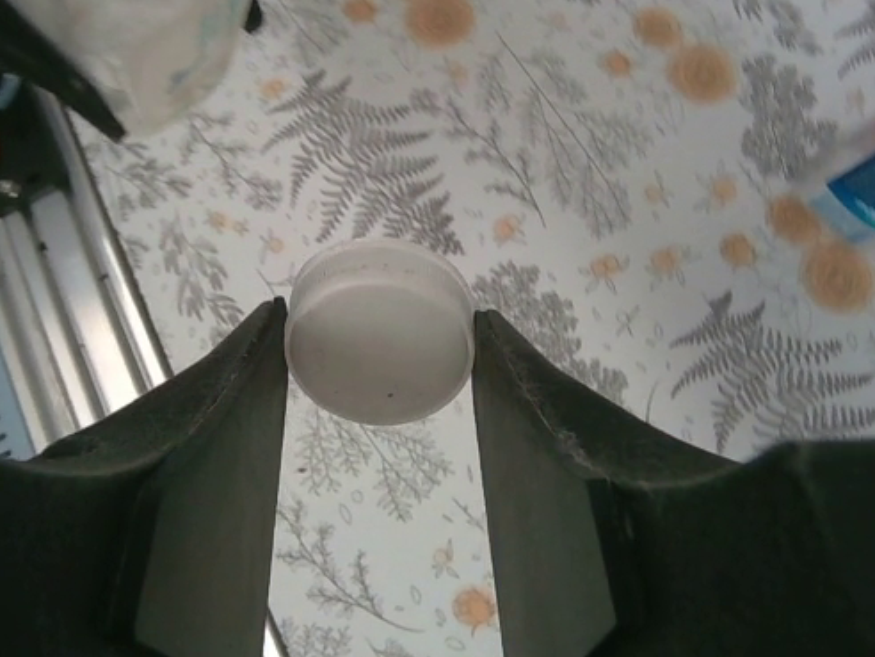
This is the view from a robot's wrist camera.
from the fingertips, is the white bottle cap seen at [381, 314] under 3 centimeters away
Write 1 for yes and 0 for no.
1
